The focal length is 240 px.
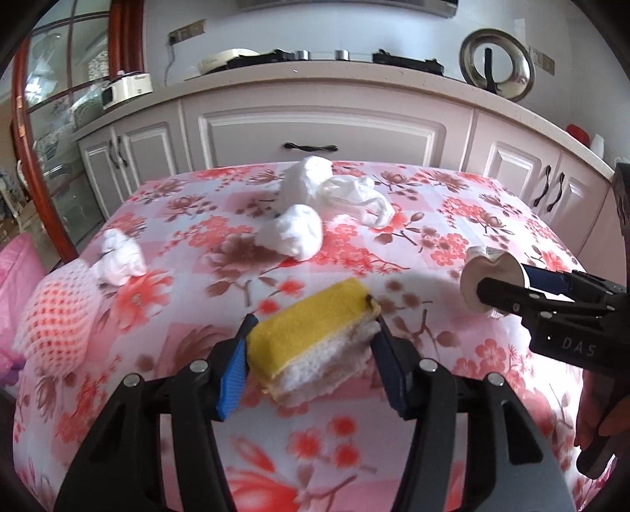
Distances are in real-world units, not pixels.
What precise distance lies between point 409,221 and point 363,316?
0.216m

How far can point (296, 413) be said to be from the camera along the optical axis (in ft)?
0.413

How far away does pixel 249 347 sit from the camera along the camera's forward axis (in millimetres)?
94

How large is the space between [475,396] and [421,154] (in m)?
0.548

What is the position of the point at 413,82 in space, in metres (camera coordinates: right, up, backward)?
(0.197, 0.352, -0.357)

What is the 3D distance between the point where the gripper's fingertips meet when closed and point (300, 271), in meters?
0.090

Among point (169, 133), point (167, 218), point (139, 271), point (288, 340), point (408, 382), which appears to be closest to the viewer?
point (408, 382)

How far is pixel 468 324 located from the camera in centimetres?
16.9

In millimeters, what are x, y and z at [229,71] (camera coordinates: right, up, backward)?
(-194, 429, -408)

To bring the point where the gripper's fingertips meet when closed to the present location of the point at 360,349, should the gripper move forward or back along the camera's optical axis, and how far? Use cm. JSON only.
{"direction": "back", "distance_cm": 2.2}

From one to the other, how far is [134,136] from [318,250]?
83.6 centimetres

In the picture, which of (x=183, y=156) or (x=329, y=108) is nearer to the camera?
(x=329, y=108)

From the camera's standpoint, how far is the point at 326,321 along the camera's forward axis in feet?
0.325

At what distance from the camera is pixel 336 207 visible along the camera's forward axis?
22.6 cm

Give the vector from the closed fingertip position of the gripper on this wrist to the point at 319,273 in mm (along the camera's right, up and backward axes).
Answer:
(4, 22, -84)

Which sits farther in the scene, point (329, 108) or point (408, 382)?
point (329, 108)

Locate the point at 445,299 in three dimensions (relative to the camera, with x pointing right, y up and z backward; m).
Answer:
(0.115, -0.035, -0.190)

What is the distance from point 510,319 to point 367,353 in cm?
16.4

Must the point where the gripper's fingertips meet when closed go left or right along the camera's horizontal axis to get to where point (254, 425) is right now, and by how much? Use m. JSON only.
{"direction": "left", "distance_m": 0.036}

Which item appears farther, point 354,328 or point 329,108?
point 329,108

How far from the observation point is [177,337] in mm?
161

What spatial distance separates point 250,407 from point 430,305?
15.9cm

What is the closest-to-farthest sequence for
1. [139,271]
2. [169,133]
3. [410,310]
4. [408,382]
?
[408,382]
[410,310]
[139,271]
[169,133]

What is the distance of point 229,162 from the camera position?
0.607m

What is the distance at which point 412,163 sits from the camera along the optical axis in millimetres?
506

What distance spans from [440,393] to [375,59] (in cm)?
76.1

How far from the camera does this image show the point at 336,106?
45.7 cm
